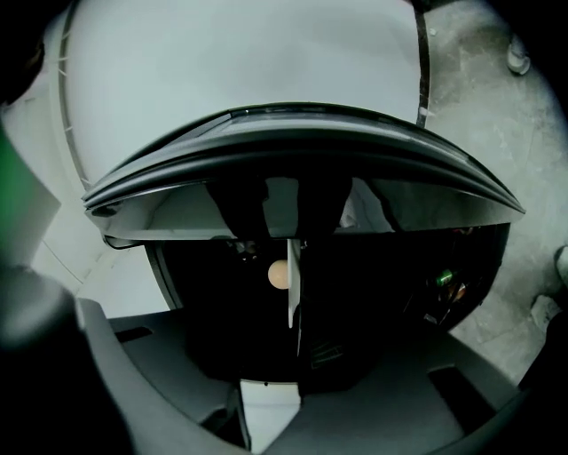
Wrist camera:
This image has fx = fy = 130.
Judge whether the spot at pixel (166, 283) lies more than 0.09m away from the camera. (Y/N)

Y.

